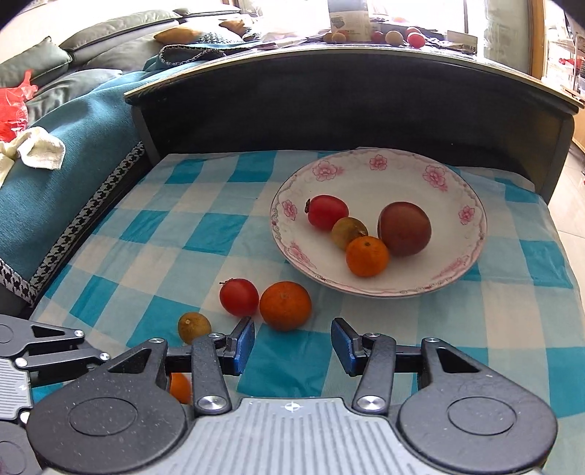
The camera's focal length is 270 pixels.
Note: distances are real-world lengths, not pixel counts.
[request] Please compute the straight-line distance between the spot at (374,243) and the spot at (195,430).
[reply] They're about 167 mm apart.
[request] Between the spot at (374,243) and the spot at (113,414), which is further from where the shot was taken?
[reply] The spot at (374,243) is more distant.
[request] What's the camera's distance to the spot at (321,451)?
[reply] The depth is 43 mm.
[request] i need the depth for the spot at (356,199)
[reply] It's about 255 mm away.
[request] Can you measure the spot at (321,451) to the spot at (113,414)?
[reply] The distance is about 46 mm.
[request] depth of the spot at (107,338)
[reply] The depth is 203 mm.
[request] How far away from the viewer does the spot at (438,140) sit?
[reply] Looks like 265 mm.
